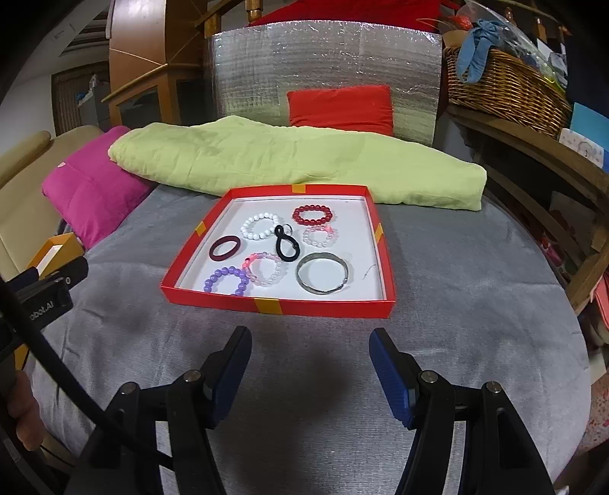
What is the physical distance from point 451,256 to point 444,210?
0.16 m

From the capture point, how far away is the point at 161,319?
0.772 ft

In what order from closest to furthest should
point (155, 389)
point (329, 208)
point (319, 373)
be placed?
1. point (155, 389)
2. point (319, 373)
3. point (329, 208)

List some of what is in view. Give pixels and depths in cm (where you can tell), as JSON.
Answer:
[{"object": "beaded purple bracelet", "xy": [227, 281]}, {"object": "metal bangle", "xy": [322, 273]}, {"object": "red tray", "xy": [280, 307], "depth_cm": 23.0}]

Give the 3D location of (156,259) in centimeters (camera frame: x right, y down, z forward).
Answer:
(-24.3, -1.4, 31.6)

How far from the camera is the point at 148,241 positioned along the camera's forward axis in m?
0.35

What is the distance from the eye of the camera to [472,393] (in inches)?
2.49

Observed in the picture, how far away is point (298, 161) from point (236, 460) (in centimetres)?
46.5

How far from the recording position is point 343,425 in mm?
157

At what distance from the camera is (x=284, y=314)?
240mm

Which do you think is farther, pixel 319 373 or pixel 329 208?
pixel 329 208

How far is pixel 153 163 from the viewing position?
0.39m

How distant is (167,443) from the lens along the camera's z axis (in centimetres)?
13.6

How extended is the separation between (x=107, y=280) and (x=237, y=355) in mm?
359

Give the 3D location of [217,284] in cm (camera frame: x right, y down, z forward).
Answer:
(-11.1, 1.9, 26.9)

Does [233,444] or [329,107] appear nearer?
[233,444]

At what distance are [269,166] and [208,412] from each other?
43.5 cm

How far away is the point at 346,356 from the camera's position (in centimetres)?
20.4
